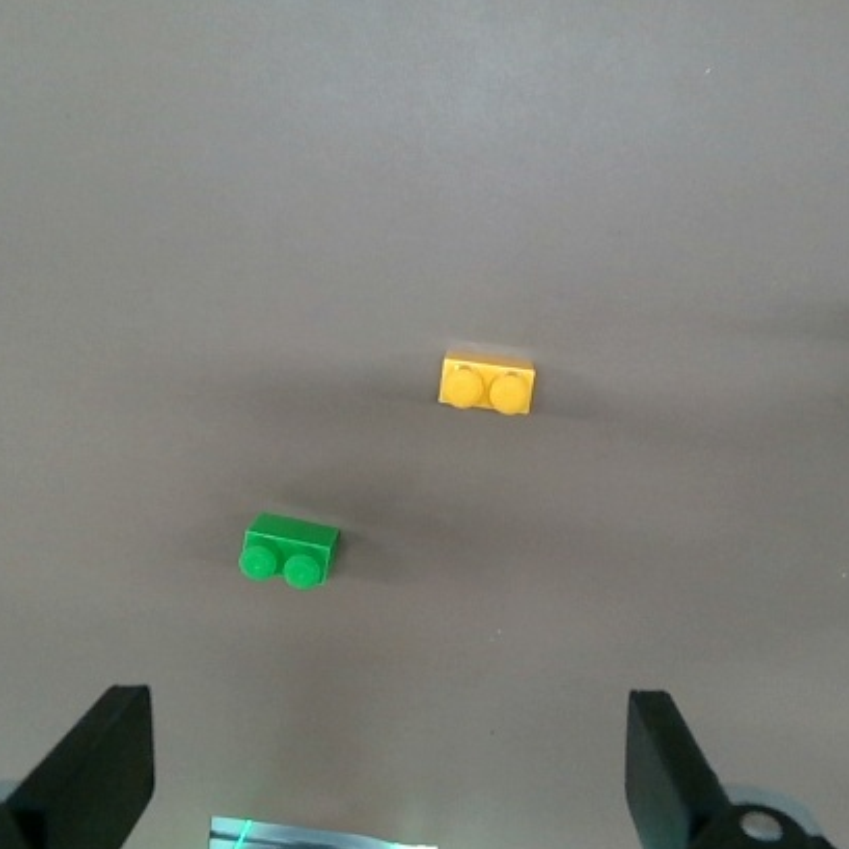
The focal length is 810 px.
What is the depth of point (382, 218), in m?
0.562
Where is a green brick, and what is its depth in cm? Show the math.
Pixel: (293, 549)
Edges: (243, 543), (331, 560)
Size in the image = √((331 − 243)² + (560 − 543)²) = 90 px
Physical size ≈ 6.5 cm
Depth = focal length × physical size / size in the image = 810 × 6.5 / 90 = 58.5 cm
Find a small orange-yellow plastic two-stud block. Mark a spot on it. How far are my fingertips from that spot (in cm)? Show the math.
Where the fingertips would meet: at (394, 707), depth ≈ 16.4 cm
Small orange-yellow plastic two-stud block: at (476, 382), depth ≈ 54.6 cm
Ahead = object depth − fingertip depth = 54.6 − 16.4 = 38.2 cm
Right of the fingertips ≈ 3.2 cm
Down from the fingertips ≈ -7.6 cm
Straight-line distance = √(ahead² + right² + down²) = √(38.2² + 3.2² + (-7.6)²) = 39.1 cm
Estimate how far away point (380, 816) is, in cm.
69.6
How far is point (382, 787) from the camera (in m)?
0.688
